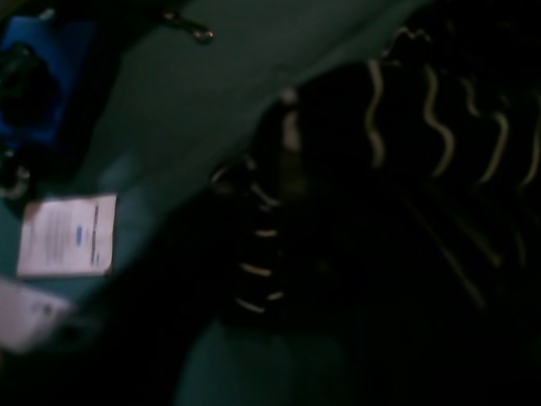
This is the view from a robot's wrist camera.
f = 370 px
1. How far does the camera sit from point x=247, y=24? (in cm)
~36.3 centimeters
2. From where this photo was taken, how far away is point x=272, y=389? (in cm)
~26.4 centimeters
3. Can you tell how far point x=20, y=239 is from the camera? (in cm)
~34.1 centimeters
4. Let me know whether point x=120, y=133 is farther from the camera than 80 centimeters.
no
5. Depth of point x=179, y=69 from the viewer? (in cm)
~36.6 centimeters
